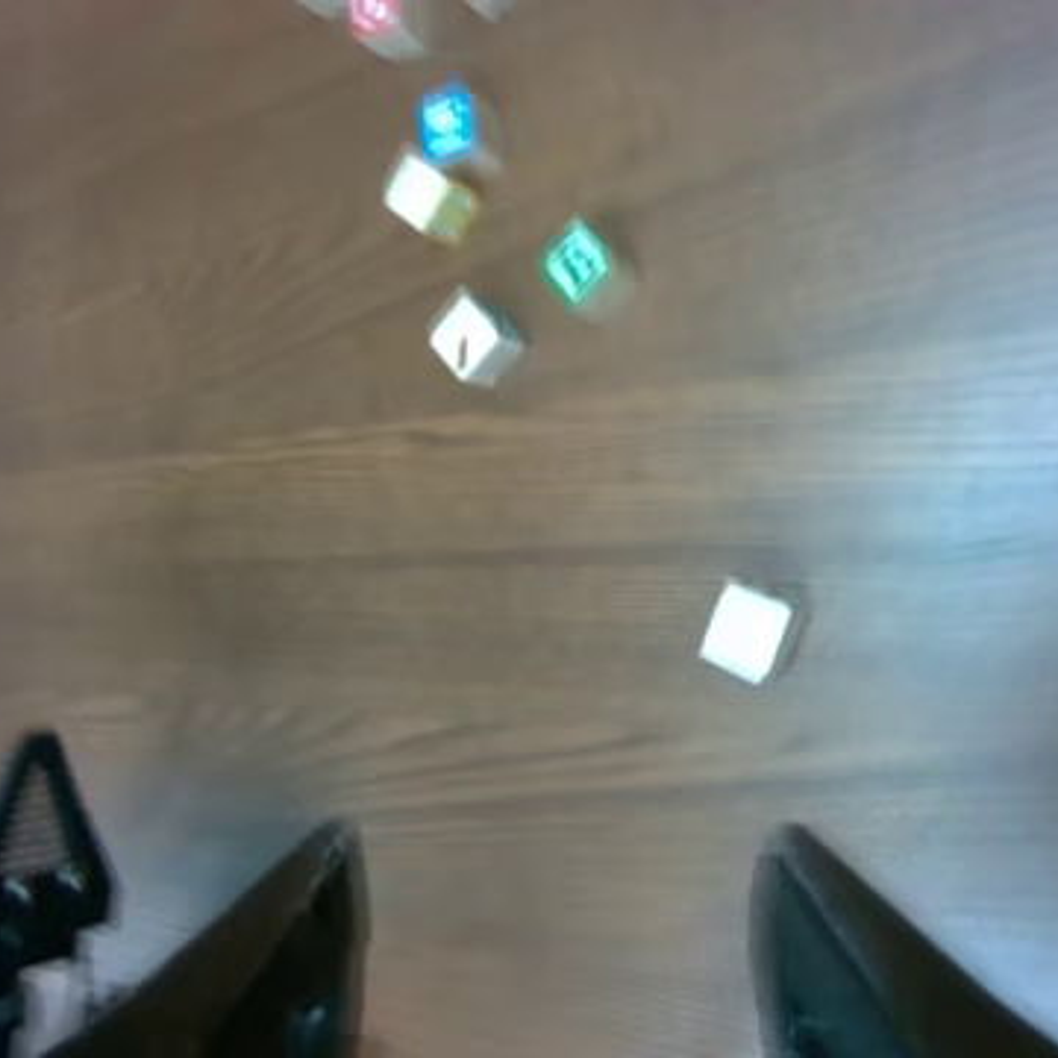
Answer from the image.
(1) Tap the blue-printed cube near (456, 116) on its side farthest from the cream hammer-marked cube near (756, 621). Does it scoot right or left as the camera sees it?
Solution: right
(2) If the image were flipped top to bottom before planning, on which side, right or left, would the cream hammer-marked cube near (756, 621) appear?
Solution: right
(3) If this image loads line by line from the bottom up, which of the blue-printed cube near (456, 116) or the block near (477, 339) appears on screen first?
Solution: the block
